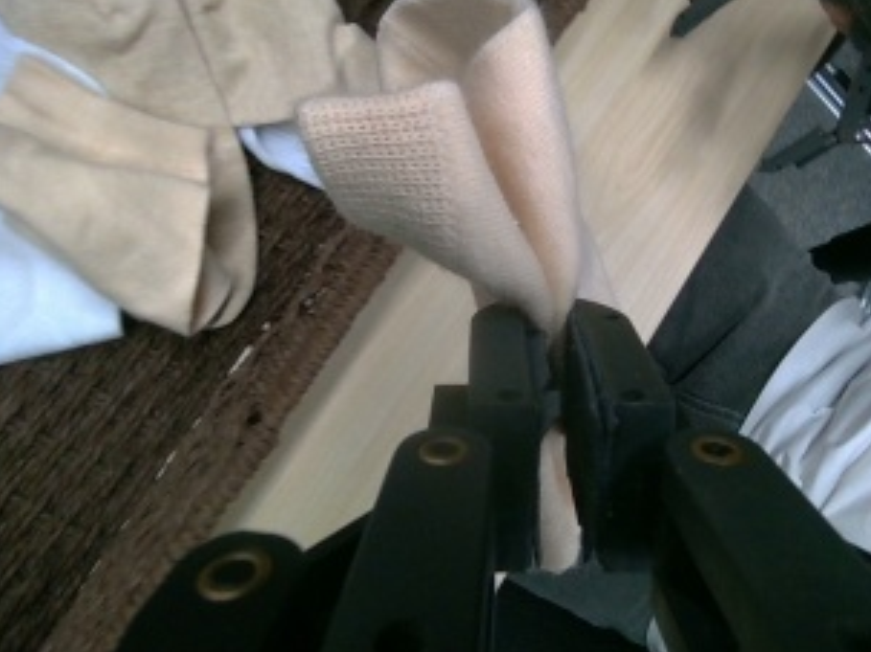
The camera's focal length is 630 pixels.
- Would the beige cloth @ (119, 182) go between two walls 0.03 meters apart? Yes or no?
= No.
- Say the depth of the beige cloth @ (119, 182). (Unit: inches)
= 9.0
